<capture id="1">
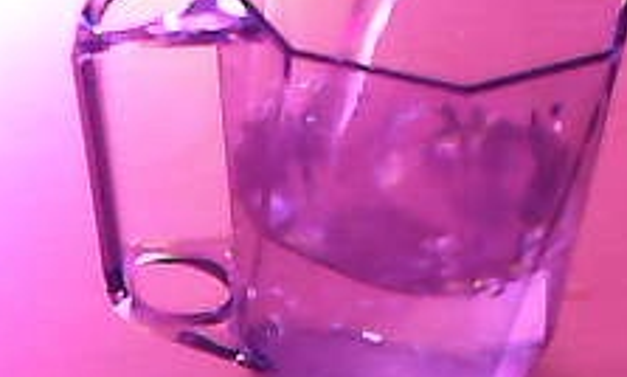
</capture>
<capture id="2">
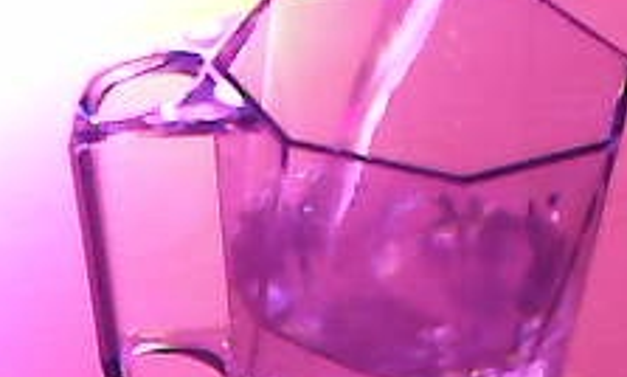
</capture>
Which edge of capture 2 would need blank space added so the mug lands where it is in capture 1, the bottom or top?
Bottom
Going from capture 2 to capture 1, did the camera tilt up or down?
Down
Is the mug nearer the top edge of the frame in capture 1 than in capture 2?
Yes
